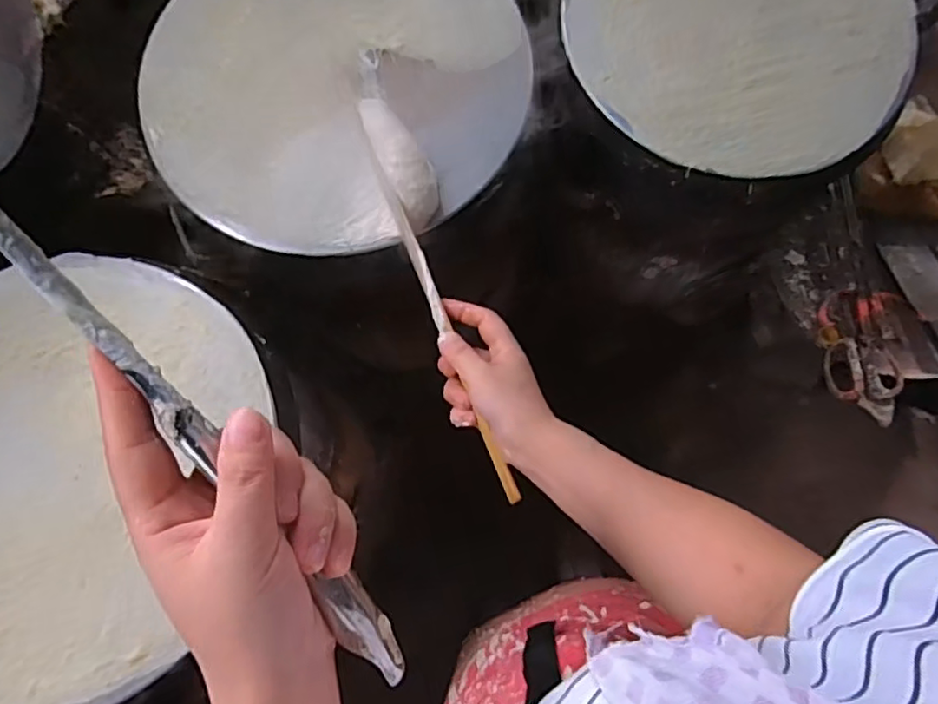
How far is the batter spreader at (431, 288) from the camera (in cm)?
51.6
